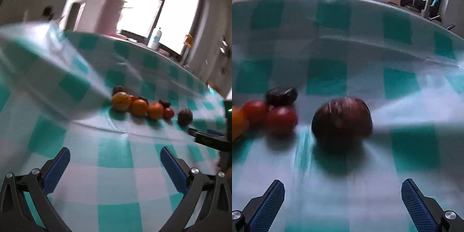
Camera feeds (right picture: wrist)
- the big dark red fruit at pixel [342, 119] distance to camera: 15.7 cm.
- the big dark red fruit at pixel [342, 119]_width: 6.4 cm.
